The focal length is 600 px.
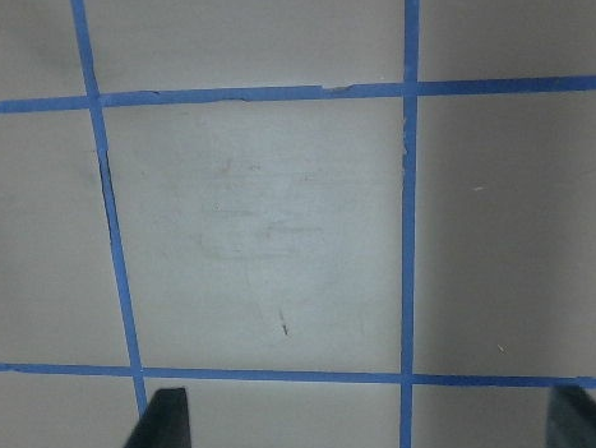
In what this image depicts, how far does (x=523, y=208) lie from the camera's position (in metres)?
0.441

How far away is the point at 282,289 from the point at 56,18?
0.265 m

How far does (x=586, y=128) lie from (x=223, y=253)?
0.290 meters

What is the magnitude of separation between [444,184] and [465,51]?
3.74 inches

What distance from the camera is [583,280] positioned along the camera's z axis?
45.0cm

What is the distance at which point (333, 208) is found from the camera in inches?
18.29

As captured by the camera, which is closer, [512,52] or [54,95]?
[512,52]

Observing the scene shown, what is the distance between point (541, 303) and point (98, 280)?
36.6 centimetres

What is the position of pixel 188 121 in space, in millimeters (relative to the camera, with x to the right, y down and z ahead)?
(-83, -77, 462)

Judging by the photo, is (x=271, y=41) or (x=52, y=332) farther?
(x=52, y=332)

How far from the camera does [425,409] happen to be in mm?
506

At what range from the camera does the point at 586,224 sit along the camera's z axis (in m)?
0.437

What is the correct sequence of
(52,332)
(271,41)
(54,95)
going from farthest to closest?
(52,332), (54,95), (271,41)

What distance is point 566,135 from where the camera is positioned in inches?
16.58

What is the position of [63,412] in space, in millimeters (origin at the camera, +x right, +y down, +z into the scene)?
(-222, 179, 566)

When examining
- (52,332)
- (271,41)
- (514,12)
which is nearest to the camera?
(514,12)

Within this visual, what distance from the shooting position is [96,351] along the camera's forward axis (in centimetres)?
53.9

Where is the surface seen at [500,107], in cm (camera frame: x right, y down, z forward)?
(14.4, -8.3, 42.3)

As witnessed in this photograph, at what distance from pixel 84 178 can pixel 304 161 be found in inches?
7.04

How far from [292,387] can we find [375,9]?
0.315 metres

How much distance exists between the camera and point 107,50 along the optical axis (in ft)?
1.492

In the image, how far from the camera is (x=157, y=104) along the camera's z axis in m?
0.461

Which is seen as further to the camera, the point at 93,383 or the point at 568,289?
the point at 93,383
